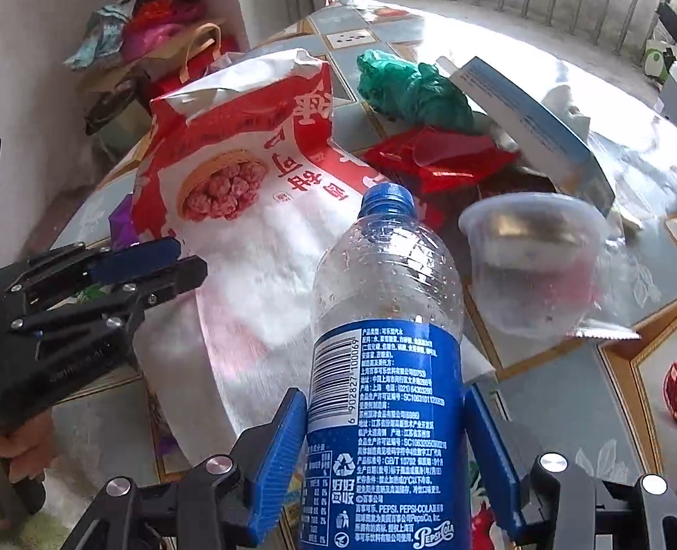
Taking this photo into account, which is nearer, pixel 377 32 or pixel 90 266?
pixel 90 266

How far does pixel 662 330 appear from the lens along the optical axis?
0.178m

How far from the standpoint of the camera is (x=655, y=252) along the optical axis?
20.8 cm

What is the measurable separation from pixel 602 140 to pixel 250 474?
0.394 metres

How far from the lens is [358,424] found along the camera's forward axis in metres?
0.099

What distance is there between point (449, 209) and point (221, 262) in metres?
0.156

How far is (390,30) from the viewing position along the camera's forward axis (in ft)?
1.397

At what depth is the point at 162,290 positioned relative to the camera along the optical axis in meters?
0.176

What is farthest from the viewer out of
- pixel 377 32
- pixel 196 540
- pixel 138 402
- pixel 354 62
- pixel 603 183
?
pixel 377 32

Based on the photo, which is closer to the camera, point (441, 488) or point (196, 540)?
point (196, 540)

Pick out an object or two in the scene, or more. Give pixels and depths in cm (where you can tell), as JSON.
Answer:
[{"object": "clear blue-labelled plastic bottle", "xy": [387, 389]}, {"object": "desk", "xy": [676, 295], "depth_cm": 18.8}]

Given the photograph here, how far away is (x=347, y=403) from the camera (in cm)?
10.5

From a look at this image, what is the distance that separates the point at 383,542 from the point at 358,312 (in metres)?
0.074

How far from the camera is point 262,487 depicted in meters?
0.076

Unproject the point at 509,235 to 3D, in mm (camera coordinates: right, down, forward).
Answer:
(83, -21, 163)

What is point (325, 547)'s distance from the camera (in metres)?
0.081

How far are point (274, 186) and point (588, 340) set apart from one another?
9.49 inches

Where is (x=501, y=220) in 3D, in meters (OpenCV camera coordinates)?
(0.079, -0.028, 0.163)
